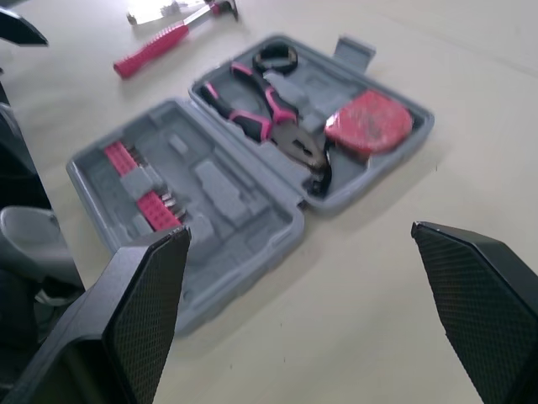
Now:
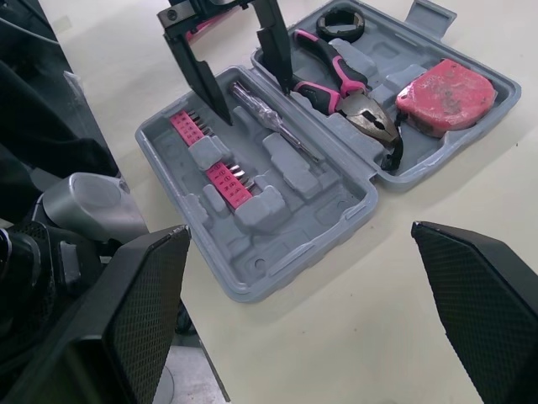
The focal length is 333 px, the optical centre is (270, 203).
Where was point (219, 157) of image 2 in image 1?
[151, 187]
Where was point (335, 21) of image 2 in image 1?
[270, 57]
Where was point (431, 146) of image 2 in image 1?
[357, 171]
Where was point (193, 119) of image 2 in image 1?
[128, 149]
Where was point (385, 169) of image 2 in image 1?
[312, 195]
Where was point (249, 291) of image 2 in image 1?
hidden
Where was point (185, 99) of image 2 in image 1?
[121, 130]
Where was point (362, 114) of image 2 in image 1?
[292, 142]
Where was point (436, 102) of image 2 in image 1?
[360, 130]
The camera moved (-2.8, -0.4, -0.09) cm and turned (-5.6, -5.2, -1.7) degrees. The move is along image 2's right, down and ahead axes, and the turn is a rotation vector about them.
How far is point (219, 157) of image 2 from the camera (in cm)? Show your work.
In image 1: (151, 187)
Lens distortion: small
Without the rotation = (151, 187) rotated by (5.6, 5.2, 1.7) degrees = (184, 152)
Disparity in x = 184 - 219 = -35 px
Pixels from centre = 184 - 270 = -86 px
Depth = (focal length · move right - pixels from centre · move ahead) / disparity = (333 · (-2.8) - (-86) · (-0.09)) / (-35) = (-932.4 - 7.74) / (-35) = -940.14 / (-35) = 26.9 cm
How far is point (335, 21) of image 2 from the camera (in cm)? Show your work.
In image 1: (270, 57)
Lens distortion: small
Without the rotation = (270, 57) rotated by (5.6, 5.2, 1.7) degrees = (306, 16)
Disparity in x = 306 - 335 = -29 px
Pixels from centre = 306 - 270 = 36 px
Depth = (focal length · move right - pixels from centre · move ahead) / disparity = (333 · (-2.8) - 36 · (-0.09)) / (-29) = (-932.4 - (-3.24)) / (-29) = -929.16 / (-29) = 32.0 cm
